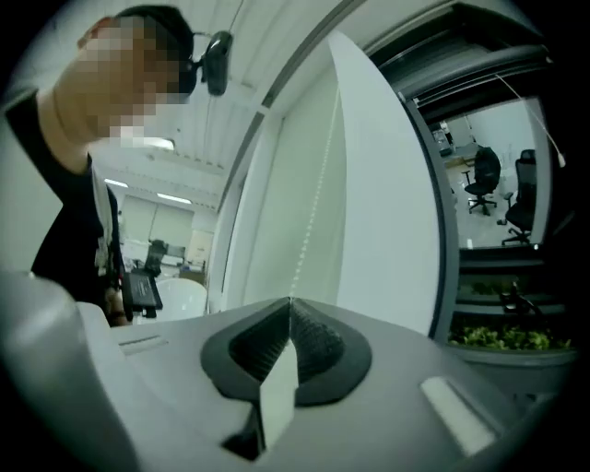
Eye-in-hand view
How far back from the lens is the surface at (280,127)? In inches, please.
40.9 inches
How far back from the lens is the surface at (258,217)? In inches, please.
34.4 inches
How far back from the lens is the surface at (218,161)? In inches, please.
87.6 inches
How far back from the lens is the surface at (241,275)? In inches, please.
30.9 inches
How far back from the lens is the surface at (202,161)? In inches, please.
87.2 inches
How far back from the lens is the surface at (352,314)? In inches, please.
3.0 inches
